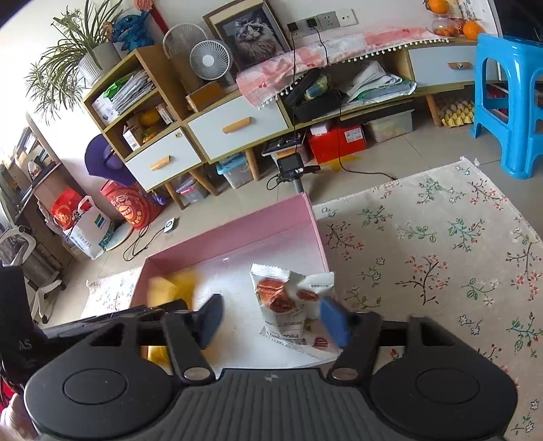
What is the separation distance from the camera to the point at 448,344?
6.2cm

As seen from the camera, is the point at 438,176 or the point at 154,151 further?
the point at 154,151

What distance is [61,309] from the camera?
1281mm

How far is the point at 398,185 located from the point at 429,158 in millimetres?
676

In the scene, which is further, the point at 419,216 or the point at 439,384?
the point at 419,216

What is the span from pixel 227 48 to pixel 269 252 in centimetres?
92.0

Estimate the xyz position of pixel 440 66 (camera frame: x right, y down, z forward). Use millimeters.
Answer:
(655, -675, 642)

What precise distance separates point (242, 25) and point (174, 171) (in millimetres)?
743

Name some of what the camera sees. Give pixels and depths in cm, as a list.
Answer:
- floral tablecloth (424, 254): 21.9 cm
- white pecan snack bag (288, 305): 18.1 cm
- yellow packet (172, 288): 28.9 cm

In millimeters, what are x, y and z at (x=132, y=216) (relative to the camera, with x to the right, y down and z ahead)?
(-826, -137, 1317)

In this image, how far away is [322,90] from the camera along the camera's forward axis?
77.9 cm

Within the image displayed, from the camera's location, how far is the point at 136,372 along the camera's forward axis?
51mm

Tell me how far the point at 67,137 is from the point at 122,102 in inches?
31.71

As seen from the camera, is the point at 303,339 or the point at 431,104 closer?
the point at 303,339

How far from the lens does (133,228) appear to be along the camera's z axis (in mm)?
1437

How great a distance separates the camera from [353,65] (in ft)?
2.569

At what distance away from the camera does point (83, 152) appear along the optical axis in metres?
1.245

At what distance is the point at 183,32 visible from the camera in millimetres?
787
